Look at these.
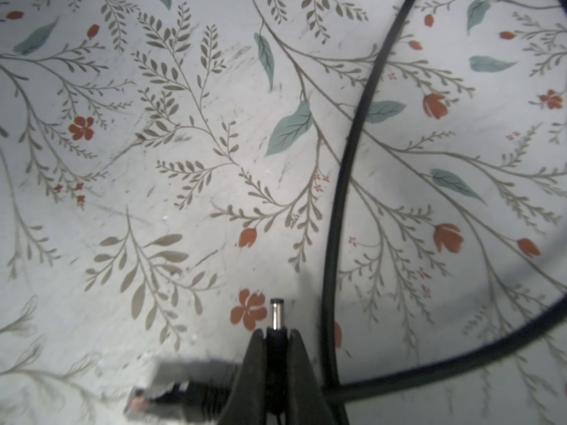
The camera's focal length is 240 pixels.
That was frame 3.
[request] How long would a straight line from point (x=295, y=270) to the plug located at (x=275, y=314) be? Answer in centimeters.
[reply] 2.5
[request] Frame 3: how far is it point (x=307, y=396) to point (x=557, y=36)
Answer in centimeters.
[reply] 25.4
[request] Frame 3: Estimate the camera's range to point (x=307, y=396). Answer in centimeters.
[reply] 6.5
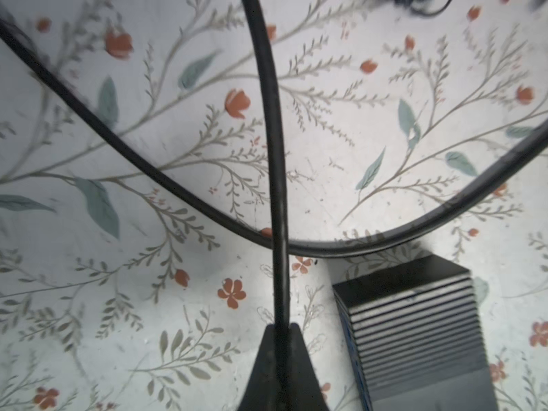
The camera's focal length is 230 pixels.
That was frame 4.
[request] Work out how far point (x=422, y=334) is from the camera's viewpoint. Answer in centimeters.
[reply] 11.4
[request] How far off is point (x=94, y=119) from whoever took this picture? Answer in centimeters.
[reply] 13.4
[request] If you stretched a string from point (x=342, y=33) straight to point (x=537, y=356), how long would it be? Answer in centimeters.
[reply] 22.6
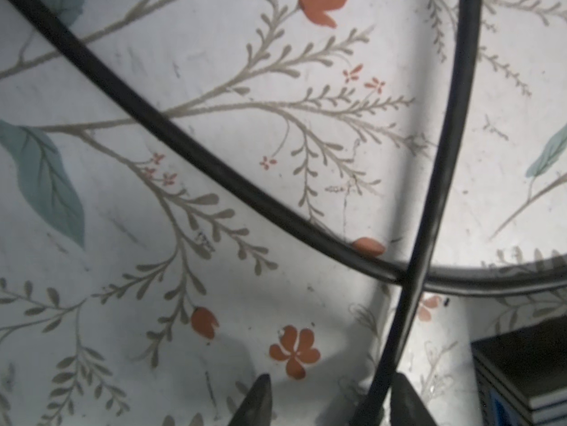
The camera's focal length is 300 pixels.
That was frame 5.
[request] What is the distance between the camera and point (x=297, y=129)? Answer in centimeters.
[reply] 9.7
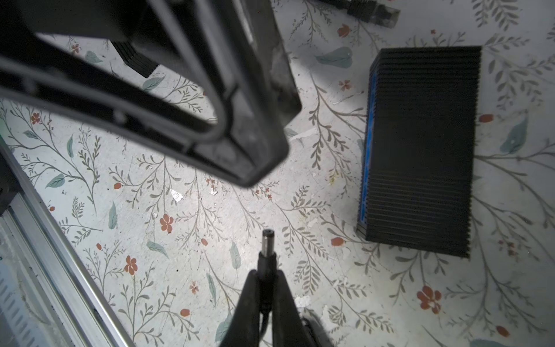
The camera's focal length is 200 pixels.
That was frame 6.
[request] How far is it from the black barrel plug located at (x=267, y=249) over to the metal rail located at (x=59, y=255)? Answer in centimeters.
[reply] 31.1
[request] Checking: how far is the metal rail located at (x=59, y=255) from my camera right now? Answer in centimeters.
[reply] 23.1
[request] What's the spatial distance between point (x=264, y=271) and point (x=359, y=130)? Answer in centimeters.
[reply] 14.5
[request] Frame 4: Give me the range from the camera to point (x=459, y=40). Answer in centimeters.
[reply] 13.4
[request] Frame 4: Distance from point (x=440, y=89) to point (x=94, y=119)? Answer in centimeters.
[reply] 20.3
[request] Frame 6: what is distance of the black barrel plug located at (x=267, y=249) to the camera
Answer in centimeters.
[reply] 8.8
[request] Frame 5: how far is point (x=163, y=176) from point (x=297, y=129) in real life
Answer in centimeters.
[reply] 4.4
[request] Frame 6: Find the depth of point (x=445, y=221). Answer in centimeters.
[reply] 14.3
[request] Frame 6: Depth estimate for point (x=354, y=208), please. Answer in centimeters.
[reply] 17.8
